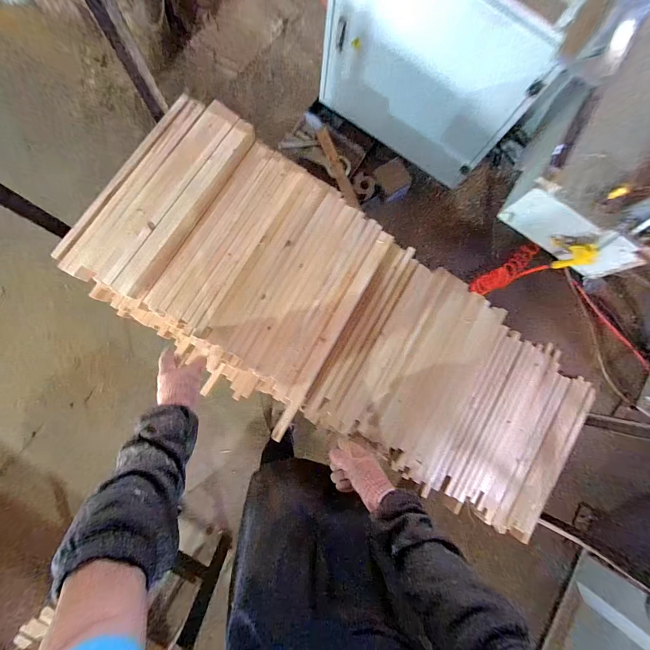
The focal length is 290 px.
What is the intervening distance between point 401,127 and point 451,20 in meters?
0.40

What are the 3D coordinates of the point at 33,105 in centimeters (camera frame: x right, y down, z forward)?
(-142.6, -107.4, 140.3)

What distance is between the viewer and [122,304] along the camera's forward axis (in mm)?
803

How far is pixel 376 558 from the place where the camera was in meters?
0.44

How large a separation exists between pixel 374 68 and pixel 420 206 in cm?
60.6

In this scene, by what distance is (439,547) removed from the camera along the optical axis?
0.42 meters

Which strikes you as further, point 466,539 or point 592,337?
point 592,337

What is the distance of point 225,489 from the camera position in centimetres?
121.9

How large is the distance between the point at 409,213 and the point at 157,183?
3.900 feet

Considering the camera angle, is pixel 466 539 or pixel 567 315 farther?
pixel 567 315

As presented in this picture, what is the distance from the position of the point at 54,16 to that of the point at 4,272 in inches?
48.10

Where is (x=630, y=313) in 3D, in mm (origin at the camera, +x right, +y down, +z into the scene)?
(1559, -61, 1464)

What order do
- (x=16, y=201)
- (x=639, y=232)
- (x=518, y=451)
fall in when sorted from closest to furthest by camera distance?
(x=16, y=201), (x=639, y=232), (x=518, y=451)

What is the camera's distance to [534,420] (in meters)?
0.86

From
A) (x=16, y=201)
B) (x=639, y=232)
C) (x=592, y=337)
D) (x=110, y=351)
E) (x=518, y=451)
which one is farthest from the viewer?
(x=592, y=337)

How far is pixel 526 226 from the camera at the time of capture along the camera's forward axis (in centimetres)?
82.2

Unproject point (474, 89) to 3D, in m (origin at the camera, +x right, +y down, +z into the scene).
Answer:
(0.526, -0.826, 1.007)

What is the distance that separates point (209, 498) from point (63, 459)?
63.6 centimetres

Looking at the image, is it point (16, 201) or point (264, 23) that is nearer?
point (16, 201)

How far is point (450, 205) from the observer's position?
145.7 cm

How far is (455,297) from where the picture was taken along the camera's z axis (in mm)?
786

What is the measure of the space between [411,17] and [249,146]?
76.4 centimetres

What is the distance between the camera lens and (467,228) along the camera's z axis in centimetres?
146.3
